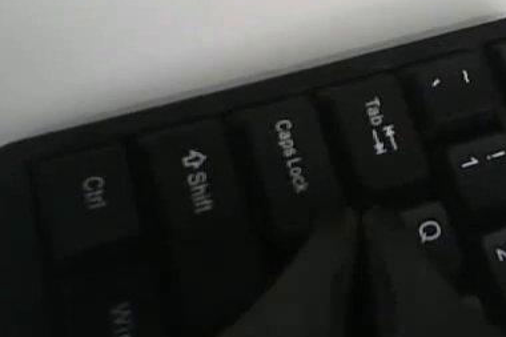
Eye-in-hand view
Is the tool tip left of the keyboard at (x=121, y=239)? No.
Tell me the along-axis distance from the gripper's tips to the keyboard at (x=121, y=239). 5 mm.
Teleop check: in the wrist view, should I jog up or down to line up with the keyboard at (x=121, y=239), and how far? Up 8 mm.
